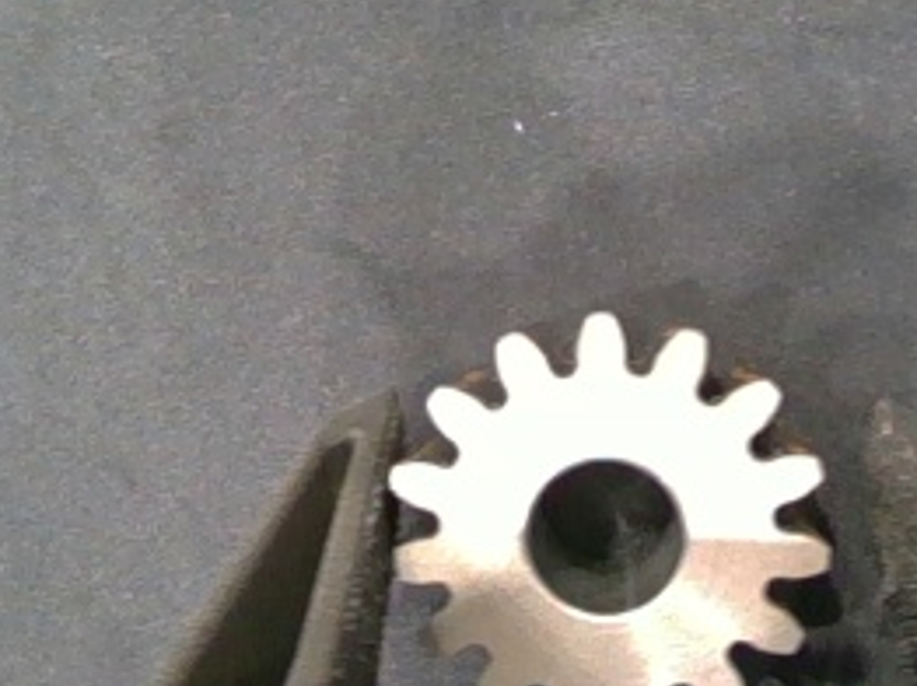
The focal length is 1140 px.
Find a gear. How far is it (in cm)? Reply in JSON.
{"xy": [603, 554], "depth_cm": 12.6}
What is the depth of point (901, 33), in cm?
12.3
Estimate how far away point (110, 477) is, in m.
0.135
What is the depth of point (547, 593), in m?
0.104
